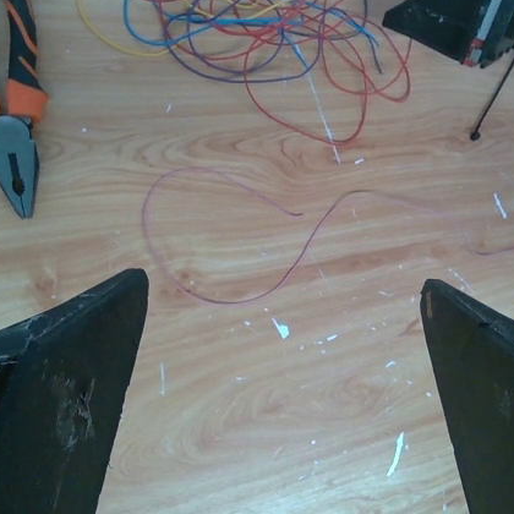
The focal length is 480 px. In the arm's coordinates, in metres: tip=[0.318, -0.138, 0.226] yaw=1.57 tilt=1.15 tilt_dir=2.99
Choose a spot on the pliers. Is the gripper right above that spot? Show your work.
Pliers: at (11, 147)
Where the gripper would land: (191, 317)
Error right in the image ≈ -0.128 m
Error up in the image ≈ 0.102 m
Image right, in the arm's axes = (cos(yaw), sin(yaw)) = (cos(1.57), sin(1.57)) = (0.001, 1.000)
Image up, in the arm's axes = (-sin(yaw), cos(yaw)) = (-1.000, 0.001)
Move = error right × image right + error up × image up = -0.128 × (0.001, 1.000) + 0.102 × (-1.000, 0.001) = (-0.102, -0.128) m
Goal = tip + move = (0.318, -0.138) + (-0.102, -0.128) = (0.216, -0.266) m
Length of the move = √((-0.102)² + (-0.128)²) = 0.164 m
Lined up (within 0.02 m)? 0.164 ≥ 0.02, so no
